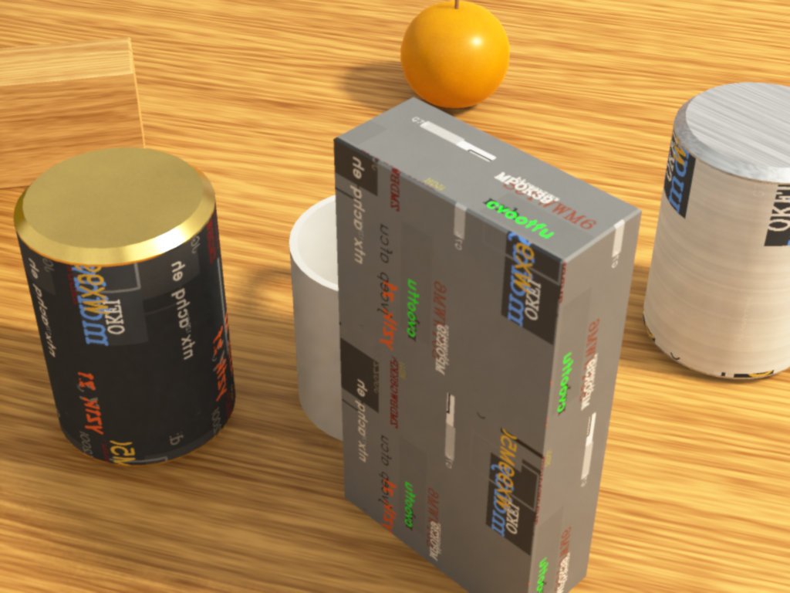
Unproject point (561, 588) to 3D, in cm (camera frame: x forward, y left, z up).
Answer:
(45.8, -6.0, -10.5)

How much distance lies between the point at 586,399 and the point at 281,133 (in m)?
0.358

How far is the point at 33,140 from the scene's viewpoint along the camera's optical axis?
653mm

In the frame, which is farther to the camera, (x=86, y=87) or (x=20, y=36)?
(x=20, y=36)

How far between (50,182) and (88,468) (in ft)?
0.387

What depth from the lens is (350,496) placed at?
497 mm

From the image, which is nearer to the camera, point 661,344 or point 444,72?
point 661,344

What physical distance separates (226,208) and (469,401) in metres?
0.281

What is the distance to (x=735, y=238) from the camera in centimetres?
50.7

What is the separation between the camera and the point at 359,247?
16.30 inches

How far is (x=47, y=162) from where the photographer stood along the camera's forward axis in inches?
26.11

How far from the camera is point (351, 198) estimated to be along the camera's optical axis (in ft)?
1.328

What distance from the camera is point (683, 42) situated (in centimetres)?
79.8

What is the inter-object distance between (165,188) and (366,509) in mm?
145

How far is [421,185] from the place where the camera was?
14.83 inches

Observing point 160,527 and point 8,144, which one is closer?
point 160,527

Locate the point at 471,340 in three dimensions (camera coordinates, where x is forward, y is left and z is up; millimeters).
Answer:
(394, -24, -14)
